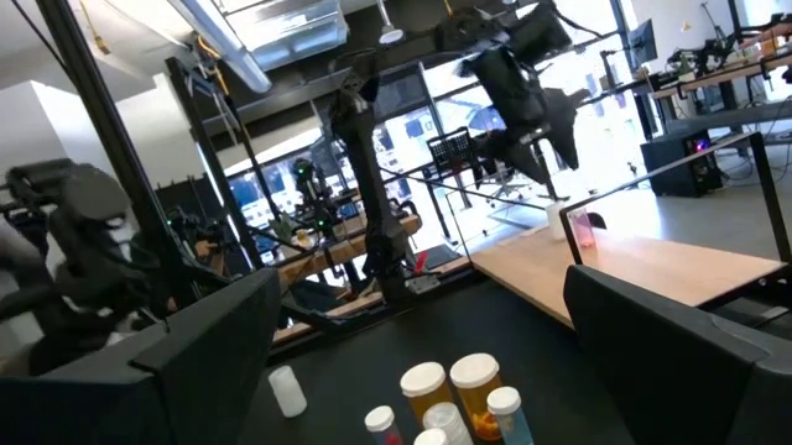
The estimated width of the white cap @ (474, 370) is 4.4 centimeters.
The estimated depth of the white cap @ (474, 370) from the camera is 36.8 centimeters.
